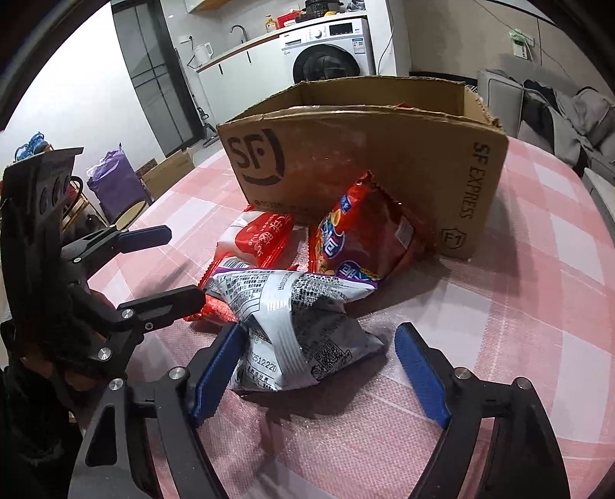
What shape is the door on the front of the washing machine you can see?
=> Round
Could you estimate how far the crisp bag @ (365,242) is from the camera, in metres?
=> 0.147 m.
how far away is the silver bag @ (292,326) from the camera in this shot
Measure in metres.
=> 0.104 m.
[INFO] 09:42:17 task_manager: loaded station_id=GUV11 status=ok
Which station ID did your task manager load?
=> GUV11
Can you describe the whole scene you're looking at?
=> A table with a pink and white checked cover holds an open cardboard box, with red packets and a crumpled silver-white packet in front of it. Black gripper fingers with blue pads reach in from the bottom, and another black gripper-like device is on the left. Behind the table are a white washing machine under a counter and a grey sofa with clothes on it.
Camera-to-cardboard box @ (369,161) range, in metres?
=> 0.146 m.
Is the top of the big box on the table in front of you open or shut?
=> Open
